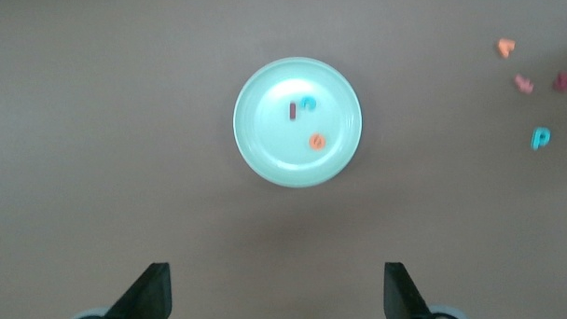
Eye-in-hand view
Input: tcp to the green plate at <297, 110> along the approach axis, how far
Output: roughly 41.3 centimetres
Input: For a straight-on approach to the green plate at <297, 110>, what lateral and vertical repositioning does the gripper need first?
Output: 0.3 centimetres to the right and 6.3 centimetres up
